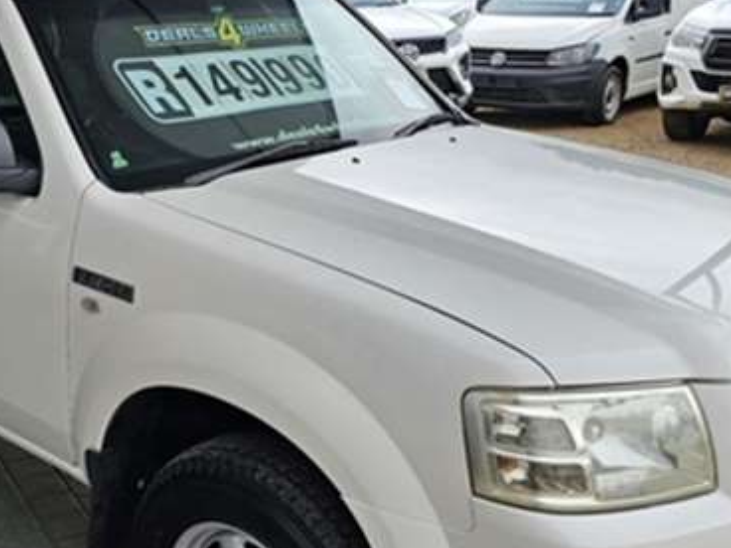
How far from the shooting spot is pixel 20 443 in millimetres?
3148

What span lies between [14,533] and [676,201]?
2.34m

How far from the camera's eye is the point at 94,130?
9.43ft

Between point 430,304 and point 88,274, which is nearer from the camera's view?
point 430,304

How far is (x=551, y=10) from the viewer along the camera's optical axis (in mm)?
12700

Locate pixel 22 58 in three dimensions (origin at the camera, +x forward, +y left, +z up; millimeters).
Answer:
(2962, 939, 594)

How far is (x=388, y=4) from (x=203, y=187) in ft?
35.8

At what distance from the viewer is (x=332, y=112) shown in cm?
339

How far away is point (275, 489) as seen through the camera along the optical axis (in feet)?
7.74

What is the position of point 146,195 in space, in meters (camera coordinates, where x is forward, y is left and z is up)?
(2.72, 0.55, 0.20)

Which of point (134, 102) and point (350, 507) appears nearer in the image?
point (350, 507)

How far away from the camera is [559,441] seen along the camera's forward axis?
2.09 meters

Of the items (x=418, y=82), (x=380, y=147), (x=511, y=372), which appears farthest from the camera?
(x=418, y=82)

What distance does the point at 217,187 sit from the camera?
109 inches

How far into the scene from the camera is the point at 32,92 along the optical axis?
2908 mm

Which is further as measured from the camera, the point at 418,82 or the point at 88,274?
the point at 418,82

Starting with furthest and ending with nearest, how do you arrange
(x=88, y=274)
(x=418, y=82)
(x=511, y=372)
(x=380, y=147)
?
(x=418, y=82), (x=380, y=147), (x=88, y=274), (x=511, y=372)

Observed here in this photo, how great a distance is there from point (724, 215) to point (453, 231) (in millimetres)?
778

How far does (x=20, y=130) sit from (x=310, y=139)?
820 mm

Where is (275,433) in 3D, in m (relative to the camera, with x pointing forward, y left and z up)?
(2.47, 0.20, -0.36)

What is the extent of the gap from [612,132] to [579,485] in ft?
34.0

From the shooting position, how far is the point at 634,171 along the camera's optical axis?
335 cm

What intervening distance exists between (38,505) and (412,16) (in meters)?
9.86
